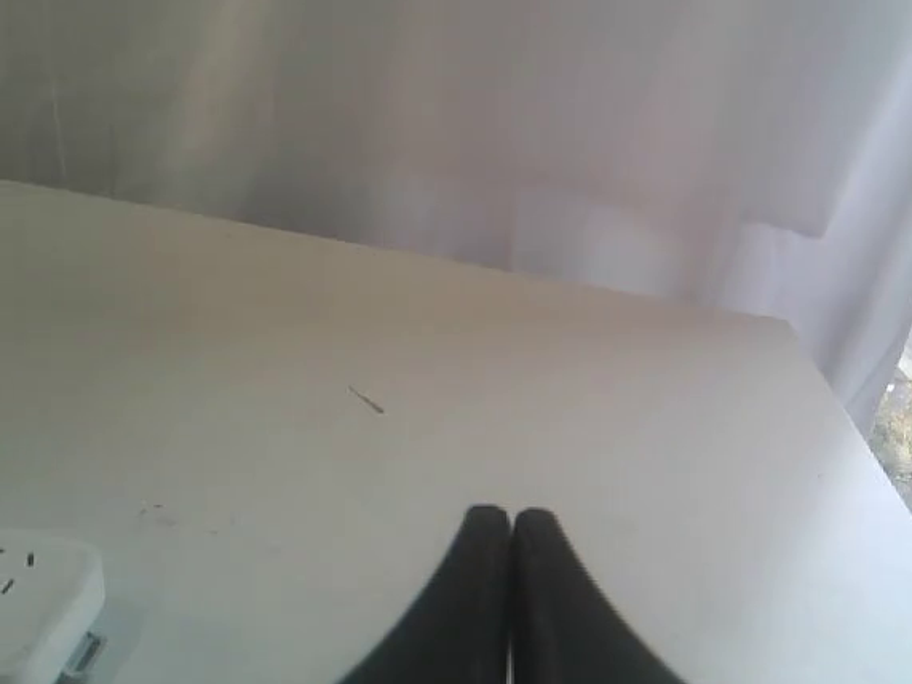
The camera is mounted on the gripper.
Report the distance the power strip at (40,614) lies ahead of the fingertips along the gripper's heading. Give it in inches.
5.0
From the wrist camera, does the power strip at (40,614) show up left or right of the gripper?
left
